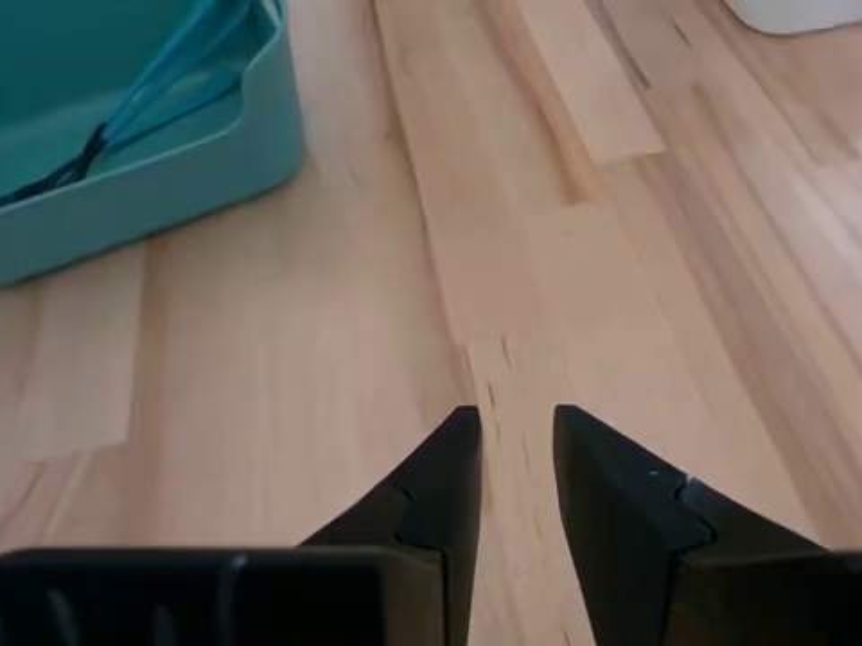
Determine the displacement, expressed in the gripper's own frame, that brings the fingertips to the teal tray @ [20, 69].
9.9 in left, then 3.0 in up, then 9.5 in forward
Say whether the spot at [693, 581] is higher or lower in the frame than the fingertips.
lower
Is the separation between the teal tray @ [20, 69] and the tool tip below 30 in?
yes
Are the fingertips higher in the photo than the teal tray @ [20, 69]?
no
